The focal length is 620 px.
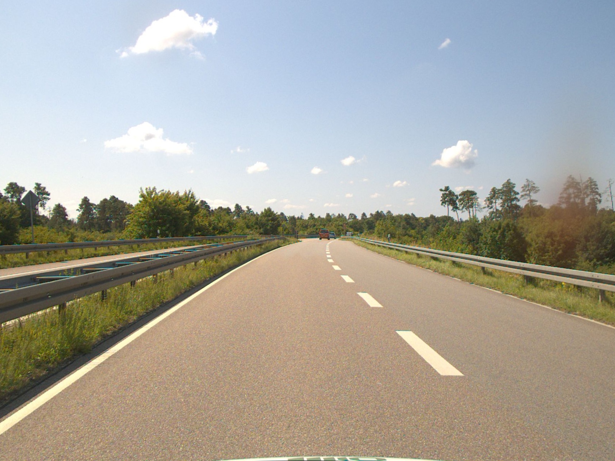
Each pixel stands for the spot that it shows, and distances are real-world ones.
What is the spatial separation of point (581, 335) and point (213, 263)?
1468 cm

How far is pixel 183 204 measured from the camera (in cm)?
6338

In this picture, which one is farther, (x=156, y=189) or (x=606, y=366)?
(x=156, y=189)

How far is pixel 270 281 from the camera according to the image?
61.5ft

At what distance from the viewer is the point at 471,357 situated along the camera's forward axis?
7599 millimetres

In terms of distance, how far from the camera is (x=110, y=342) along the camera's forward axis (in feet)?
27.5

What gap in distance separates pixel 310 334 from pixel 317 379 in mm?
2736

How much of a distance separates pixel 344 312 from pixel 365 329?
2086mm

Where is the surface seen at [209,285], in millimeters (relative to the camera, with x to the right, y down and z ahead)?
(-2684, 1441, 17006)

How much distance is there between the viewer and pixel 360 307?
12560 millimetres

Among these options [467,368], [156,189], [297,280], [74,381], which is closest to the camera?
[74,381]

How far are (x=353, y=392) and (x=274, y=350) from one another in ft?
7.56

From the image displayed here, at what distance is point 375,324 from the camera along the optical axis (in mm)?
10244

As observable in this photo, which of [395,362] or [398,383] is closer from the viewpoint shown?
[398,383]

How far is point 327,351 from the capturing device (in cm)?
798

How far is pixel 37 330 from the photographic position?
7.80 meters

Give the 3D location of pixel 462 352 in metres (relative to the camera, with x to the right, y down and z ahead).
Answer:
(2.01, 1.50, 8.05)

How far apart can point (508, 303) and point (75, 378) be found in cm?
1023

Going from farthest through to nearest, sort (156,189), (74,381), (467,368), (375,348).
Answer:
1. (156,189)
2. (375,348)
3. (467,368)
4. (74,381)

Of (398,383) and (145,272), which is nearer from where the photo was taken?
(398,383)

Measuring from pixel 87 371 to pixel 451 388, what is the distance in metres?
3.81

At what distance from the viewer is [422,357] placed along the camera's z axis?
25.0 feet

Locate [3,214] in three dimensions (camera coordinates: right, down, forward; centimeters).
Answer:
(-3678, -184, 7490)
